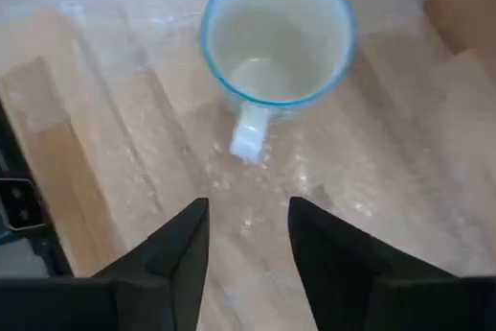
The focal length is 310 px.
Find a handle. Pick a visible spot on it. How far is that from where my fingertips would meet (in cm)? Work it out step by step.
Where the fingertips would meet: at (252, 213), depth ≈ 10.9 cm
Handle: at (253, 124), depth ≈ 17.7 cm
Forward = object depth - fingertip depth = 17.7 - 10.9 = 6.8 cm
Right of the fingertips ≈ 0.7 cm
Down from the fingertips ≈ -3.9 cm
Total distance = √(forward² + right² + down²) = √(6.8² + 0.7² + (-3.9)²) = 7.9 cm
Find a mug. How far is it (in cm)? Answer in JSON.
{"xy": [286, 59], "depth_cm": 27.8}
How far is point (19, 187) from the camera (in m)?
0.249
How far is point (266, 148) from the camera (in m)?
0.274
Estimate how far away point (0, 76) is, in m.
0.286
